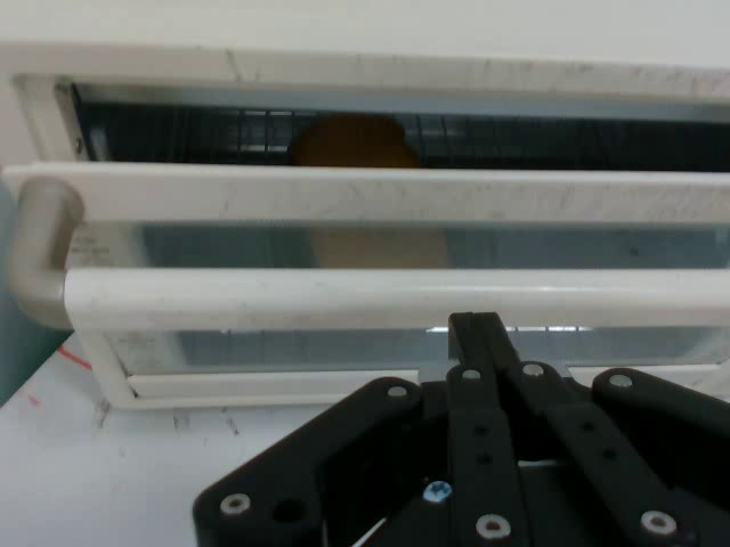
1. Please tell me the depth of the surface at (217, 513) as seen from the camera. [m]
0.104 metres
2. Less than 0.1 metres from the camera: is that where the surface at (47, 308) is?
No
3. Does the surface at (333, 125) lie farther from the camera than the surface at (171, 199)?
Yes
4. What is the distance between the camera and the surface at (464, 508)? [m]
0.097 metres
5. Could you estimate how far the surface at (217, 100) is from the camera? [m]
0.283 metres
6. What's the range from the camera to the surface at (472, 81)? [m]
0.274 metres
